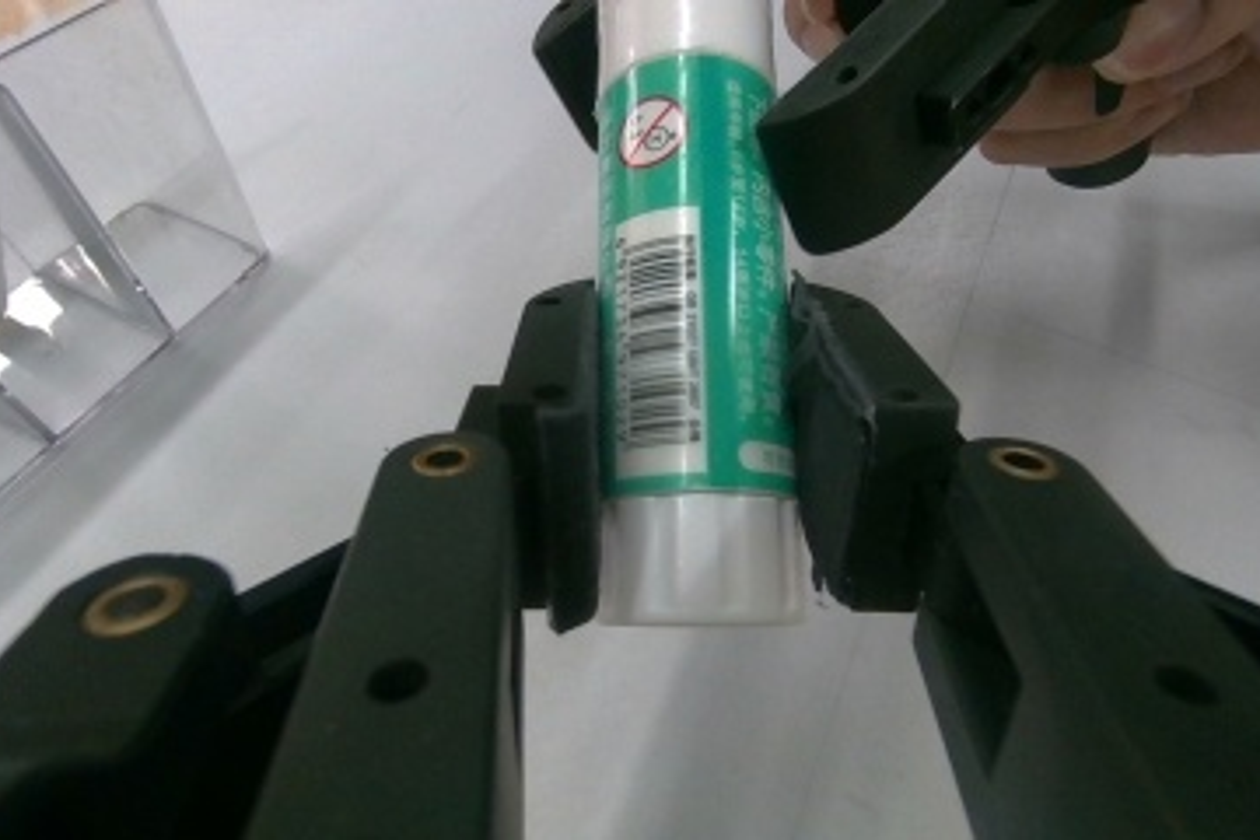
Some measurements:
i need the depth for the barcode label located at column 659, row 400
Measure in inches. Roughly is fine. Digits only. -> 4
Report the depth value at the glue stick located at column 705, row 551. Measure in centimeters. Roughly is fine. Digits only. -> 9
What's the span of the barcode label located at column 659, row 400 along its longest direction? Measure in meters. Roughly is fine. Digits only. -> 0.03
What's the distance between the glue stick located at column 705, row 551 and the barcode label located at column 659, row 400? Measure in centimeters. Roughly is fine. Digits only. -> 2
